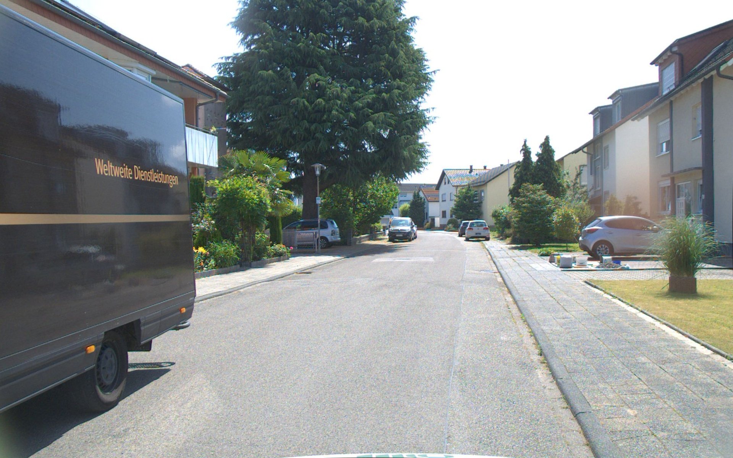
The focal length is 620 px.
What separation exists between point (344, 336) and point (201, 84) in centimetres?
1881

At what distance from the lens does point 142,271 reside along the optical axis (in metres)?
5.52

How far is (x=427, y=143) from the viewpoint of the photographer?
40538 millimetres

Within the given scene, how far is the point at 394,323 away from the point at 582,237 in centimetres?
1544

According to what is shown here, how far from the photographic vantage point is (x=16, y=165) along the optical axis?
393cm

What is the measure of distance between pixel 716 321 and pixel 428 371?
4684 mm

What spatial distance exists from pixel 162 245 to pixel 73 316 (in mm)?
1618

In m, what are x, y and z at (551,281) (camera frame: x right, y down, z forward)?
(4.28, 1.30, 14.79)

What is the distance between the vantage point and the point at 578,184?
5412cm

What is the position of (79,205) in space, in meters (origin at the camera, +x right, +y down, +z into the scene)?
(-2.16, -0.14, 4.55)

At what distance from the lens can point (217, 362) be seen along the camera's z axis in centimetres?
682

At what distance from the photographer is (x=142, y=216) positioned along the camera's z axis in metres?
5.59

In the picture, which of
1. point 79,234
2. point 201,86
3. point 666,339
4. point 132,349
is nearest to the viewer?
point 79,234

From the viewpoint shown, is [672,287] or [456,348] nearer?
[456,348]

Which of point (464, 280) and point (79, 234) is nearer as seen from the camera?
point (79, 234)

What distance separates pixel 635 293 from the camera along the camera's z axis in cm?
1176

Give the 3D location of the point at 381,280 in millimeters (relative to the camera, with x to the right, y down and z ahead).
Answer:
(225, 1347, 15681)

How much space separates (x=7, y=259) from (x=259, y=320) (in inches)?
241

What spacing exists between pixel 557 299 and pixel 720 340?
4.52m

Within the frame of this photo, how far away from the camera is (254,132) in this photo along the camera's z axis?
36268mm

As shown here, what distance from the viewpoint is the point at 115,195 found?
513cm

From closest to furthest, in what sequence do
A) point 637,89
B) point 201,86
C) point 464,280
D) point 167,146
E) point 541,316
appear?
1. point 167,146
2. point 541,316
3. point 464,280
4. point 201,86
5. point 637,89

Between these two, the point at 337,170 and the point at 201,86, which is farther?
the point at 337,170
